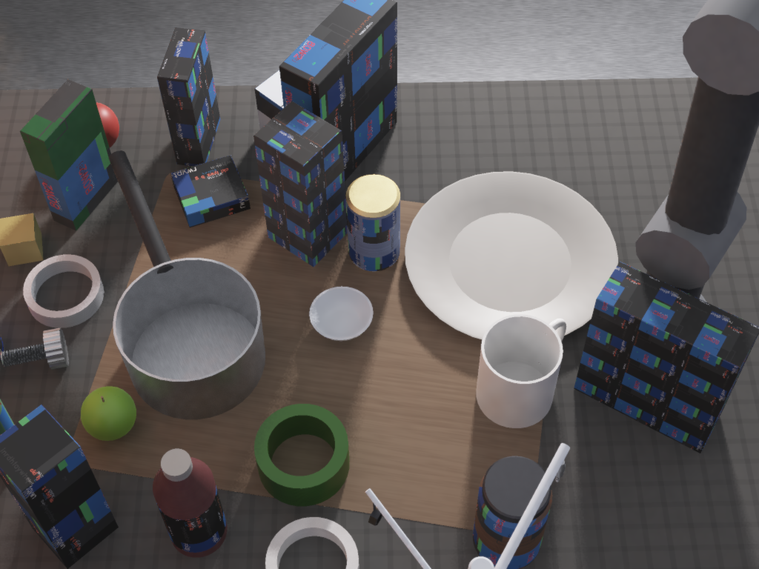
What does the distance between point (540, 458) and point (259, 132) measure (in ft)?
1.639

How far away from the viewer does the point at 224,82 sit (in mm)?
2723

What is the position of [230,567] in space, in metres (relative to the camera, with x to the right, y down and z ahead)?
(-0.164, 0.311, 1.335)

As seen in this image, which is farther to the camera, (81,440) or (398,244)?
(398,244)

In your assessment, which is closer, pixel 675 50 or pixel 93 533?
pixel 93 533

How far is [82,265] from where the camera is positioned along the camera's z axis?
1537mm

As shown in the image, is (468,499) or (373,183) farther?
(373,183)

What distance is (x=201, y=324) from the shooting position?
1507mm

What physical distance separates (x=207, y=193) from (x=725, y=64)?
744mm

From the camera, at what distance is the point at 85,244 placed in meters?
1.584

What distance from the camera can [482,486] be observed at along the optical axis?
125.1 cm

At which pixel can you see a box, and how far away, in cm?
(189, 96), 153.8 cm

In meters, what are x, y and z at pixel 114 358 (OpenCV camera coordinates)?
(-0.323, 0.090, 1.486)

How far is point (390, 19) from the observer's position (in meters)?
1.518

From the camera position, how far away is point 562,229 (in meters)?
1.581

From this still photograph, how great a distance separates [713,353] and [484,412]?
0.296m

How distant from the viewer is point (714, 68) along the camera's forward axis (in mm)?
1089

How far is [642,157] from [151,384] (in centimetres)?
73.4
